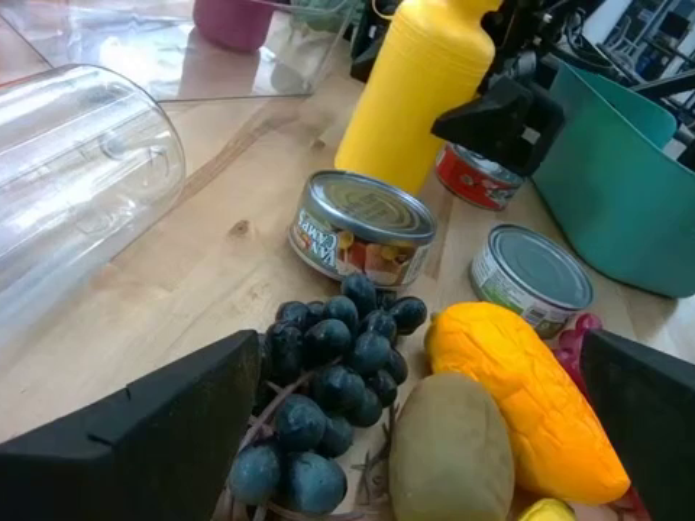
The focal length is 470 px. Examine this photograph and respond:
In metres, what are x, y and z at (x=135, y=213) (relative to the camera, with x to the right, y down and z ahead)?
(-0.103, -0.023, 0.235)

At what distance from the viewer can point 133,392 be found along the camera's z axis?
75 millimetres

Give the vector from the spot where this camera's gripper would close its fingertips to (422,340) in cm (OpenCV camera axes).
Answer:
(2.5, 2.6, 16.0)

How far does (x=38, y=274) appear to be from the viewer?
0.653 ft

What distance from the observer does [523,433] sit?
0.662 feet

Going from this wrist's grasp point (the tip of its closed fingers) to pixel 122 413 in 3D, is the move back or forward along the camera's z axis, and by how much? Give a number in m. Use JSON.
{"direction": "back", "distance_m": 0.040}

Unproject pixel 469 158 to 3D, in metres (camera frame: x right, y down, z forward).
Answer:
(0.112, -0.093, 0.420)

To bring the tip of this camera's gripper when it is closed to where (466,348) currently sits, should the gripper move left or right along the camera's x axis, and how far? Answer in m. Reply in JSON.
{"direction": "right", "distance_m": 0.040}

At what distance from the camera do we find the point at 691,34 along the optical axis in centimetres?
338.3

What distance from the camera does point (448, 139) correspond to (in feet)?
1.047

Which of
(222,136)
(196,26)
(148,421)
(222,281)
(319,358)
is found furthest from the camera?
(196,26)

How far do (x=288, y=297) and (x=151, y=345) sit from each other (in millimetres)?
74

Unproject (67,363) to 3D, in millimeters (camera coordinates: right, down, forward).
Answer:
(-108, 40, 187)

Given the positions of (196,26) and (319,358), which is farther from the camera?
(196,26)

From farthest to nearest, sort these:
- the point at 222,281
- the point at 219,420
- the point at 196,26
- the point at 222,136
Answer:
the point at 196,26 → the point at 222,136 → the point at 222,281 → the point at 219,420

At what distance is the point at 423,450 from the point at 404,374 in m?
0.051

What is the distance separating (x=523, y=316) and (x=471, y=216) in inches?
5.44

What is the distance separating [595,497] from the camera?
0.622ft

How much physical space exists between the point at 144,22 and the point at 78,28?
72 millimetres

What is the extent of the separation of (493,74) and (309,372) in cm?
29.4

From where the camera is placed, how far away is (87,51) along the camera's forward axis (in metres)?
0.367

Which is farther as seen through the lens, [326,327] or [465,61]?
[465,61]

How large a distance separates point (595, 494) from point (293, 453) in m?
0.132

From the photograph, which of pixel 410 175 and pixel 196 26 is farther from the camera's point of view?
pixel 196 26

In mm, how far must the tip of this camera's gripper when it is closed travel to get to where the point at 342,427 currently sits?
82

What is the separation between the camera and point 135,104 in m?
0.221

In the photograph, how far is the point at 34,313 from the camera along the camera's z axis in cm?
19.8
